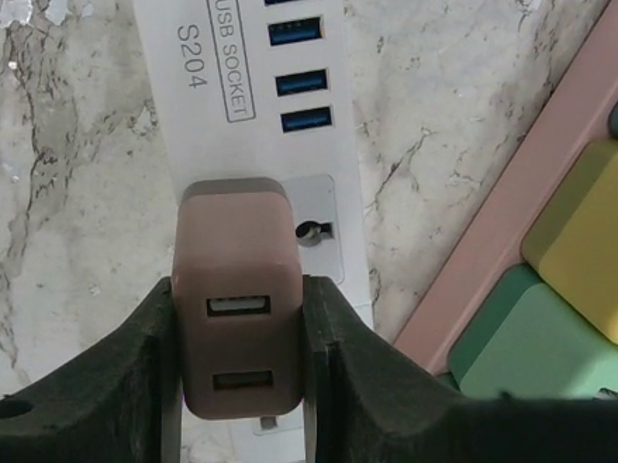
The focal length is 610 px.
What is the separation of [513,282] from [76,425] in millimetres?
142

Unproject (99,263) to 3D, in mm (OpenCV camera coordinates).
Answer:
(-67, 10, 193)

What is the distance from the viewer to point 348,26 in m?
0.174

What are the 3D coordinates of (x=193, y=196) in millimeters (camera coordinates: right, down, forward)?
(-27, -8, 142)

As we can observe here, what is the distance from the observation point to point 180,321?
0.118 metres

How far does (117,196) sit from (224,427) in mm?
99

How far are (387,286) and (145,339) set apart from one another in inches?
5.03

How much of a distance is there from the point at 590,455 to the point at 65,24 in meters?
0.166

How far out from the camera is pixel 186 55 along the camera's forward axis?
14.0 centimetres

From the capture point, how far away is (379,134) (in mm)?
190

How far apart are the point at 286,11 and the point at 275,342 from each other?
75 mm

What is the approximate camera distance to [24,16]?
0.519 ft

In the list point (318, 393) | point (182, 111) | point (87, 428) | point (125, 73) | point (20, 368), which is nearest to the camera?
point (87, 428)

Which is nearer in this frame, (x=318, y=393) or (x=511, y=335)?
(x=318, y=393)

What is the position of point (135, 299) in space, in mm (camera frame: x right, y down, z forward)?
(-58, 22, 200)

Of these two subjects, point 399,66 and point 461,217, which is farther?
point 461,217

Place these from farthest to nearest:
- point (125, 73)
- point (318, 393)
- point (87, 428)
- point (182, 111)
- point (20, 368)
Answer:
point (20, 368) → point (125, 73) → point (182, 111) → point (318, 393) → point (87, 428)

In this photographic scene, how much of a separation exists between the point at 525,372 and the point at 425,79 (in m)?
0.088

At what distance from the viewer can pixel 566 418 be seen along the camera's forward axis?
35 mm

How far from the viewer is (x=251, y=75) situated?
0.145 metres

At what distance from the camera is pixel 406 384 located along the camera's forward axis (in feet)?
0.267

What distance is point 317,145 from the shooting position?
0.156 meters
